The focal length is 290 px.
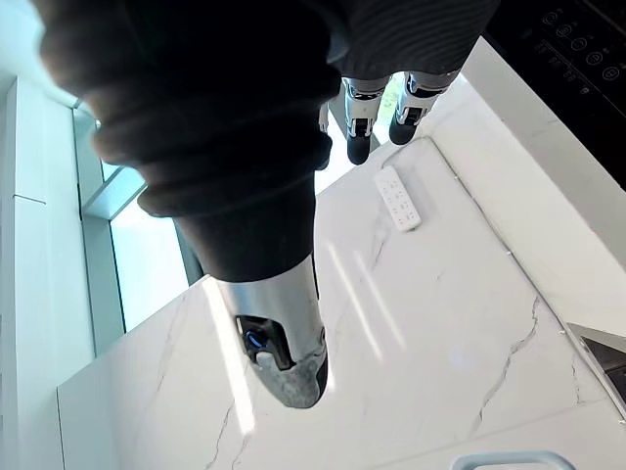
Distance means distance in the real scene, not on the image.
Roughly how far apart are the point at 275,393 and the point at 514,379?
75.0 cm

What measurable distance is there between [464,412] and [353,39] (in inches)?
31.47

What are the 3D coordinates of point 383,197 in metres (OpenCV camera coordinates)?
(0.234, -0.144, 0.883)

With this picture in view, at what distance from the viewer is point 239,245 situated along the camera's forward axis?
64 mm

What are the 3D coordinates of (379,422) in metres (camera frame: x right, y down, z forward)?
(0.182, 0.434, 0.730)

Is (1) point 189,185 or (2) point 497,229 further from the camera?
(2) point 497,229

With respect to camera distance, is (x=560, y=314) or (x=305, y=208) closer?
(x=305, y=208)

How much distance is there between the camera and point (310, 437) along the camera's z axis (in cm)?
74.7

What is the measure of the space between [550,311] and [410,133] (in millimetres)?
619

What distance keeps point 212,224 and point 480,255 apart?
30.19 inches

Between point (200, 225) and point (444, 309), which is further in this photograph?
point (444, 309)

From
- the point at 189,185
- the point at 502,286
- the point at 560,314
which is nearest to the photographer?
the point at 189,185

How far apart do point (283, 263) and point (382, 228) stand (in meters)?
0.83

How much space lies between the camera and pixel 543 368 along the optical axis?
0.60 metres

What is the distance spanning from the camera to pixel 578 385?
540mm

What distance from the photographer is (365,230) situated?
2.950ft

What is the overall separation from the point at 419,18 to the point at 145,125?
6.8cm

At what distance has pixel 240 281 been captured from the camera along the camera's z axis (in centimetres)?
6.9

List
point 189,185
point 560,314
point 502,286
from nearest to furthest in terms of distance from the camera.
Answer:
point 189,185 < point 560,314 < point 502,286

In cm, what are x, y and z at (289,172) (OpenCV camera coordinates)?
(-0.3, -1.5, 6.1)

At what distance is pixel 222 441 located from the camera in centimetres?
80.4

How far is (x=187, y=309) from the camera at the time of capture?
0.92 metres

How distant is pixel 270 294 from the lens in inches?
2.78
